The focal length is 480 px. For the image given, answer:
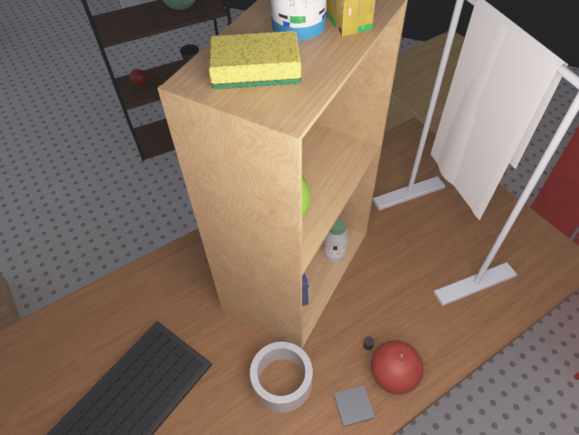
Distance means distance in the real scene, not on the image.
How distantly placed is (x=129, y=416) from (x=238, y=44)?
1.923 ft

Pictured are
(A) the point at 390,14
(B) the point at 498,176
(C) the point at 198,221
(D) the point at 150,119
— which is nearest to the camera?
(A) the point at 390,14

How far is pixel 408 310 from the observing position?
861 millimetres

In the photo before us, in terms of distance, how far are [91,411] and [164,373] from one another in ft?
0.394

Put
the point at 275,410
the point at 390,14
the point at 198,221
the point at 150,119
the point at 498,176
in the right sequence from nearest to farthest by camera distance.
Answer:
the point at 390,14 → the point at 198,221 → the point at 498,176 → the point at 275,410 → the point at 150,119

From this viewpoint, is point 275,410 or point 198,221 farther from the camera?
point 275,410

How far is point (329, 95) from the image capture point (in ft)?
1.534

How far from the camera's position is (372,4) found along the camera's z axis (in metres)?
0.511

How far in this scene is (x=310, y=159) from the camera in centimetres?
75.3

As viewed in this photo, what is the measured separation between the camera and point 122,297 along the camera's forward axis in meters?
0.890

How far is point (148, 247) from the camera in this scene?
6.815 feet

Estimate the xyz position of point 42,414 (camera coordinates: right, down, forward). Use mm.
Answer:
(-395, 315, 764)

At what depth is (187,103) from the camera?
1.557 feet

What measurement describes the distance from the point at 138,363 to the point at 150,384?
4.3cm

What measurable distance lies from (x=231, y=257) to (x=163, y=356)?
0.246 m

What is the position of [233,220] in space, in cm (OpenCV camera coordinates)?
(-7.0, 0.4, 60.1)

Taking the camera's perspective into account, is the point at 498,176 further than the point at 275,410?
No

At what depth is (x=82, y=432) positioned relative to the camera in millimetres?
733

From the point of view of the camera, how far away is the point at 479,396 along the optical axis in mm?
1660

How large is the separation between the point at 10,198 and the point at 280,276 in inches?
82.34

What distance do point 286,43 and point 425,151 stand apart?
70.1 centimetres

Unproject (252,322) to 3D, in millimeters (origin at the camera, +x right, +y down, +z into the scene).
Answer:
(-64, 182, 830)
